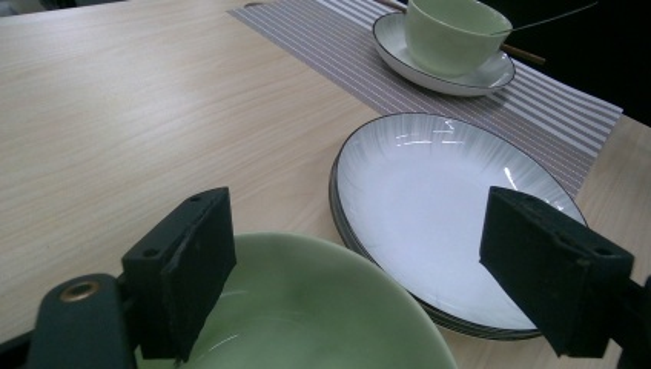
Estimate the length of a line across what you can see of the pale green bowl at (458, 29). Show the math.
Actual span: about 10.6 cm
Opposite edges: (406, 38), (505, 38)
Span in the image = 505 - 406 = 99 px
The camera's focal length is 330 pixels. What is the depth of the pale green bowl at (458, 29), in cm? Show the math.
Distance = focal length * actual span / span in the image = 330 * 10.6 / 99 = 35.3 cm
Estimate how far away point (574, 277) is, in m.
0.064
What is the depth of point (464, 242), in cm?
23.5
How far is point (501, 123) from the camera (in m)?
0.370
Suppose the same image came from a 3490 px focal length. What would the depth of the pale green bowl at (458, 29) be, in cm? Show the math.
Distance = focal length * actual span / span in the image = 3490 * 10.6 / 99 = 373.7 cm
